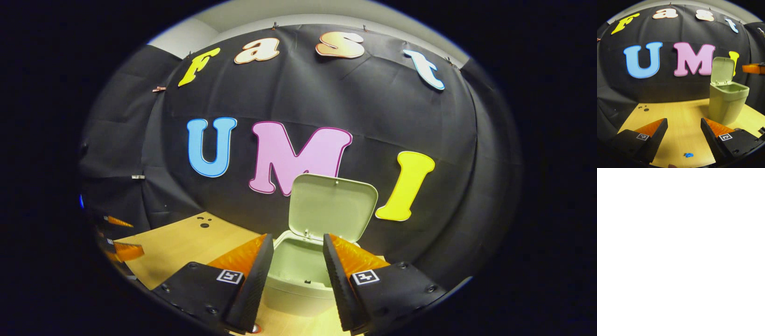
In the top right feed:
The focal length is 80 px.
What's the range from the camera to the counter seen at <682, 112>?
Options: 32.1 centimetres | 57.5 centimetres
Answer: 57.5 centimetres
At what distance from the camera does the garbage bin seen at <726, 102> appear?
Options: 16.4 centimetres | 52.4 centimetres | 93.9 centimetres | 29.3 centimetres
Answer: 29.3 centimetres
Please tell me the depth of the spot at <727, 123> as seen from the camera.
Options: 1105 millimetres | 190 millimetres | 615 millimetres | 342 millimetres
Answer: 342 millimetres
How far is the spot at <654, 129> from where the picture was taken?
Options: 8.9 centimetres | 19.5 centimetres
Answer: 8.9 centimetres
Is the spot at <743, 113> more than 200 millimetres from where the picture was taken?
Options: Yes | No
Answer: Yes
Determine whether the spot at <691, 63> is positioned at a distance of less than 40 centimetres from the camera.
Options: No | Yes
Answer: No
